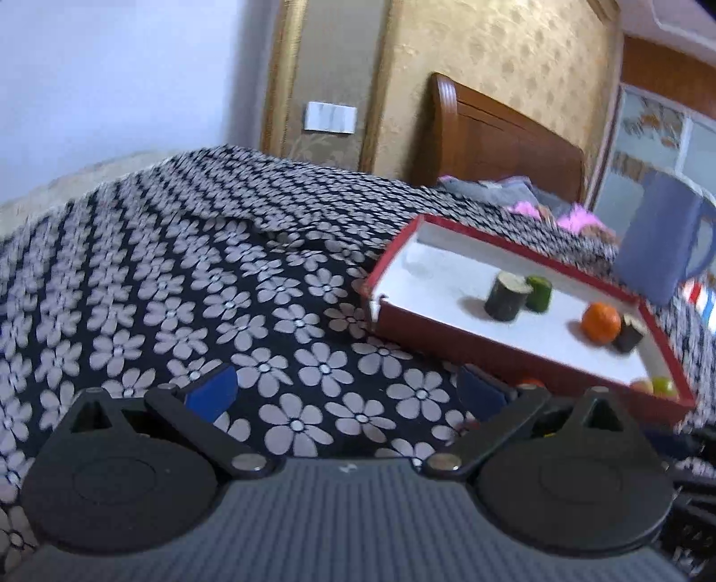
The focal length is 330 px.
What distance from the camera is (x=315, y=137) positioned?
948mm

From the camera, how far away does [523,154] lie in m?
1.44

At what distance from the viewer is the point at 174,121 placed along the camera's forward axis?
2.482ft

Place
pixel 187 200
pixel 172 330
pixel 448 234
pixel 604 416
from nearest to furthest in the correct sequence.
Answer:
pixel 604 416 < pixel 172 330 < pixel 448 234 < pixel 187 200

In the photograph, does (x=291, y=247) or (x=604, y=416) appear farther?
(x=291, y=247)

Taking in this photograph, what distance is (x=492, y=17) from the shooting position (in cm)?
103.9

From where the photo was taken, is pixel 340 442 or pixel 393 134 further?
pixel 393 134

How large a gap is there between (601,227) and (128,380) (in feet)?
6.95

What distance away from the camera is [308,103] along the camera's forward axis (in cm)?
87.4

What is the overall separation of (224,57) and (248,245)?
0.79 meters

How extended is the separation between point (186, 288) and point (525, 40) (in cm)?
190.9

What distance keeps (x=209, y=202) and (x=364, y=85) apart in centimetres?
78.5

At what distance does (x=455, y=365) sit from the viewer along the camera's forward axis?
21.4cm

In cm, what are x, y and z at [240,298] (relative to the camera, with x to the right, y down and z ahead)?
(-8.0, 1.0, 24.1)

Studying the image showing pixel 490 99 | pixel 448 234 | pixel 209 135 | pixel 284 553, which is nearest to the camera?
pixel 284 553

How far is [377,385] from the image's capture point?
0.641 ft

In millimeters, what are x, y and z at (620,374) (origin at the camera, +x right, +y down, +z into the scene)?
(254, 82, 224)

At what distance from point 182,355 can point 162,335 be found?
26mm

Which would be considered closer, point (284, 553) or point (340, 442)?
point (284, 553)

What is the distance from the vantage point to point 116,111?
627 mm

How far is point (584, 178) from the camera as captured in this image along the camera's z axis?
6.608ft

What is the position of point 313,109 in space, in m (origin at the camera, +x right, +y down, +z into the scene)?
(-0.101, -0.522, 0.888)

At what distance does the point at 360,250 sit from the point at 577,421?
26.4cm
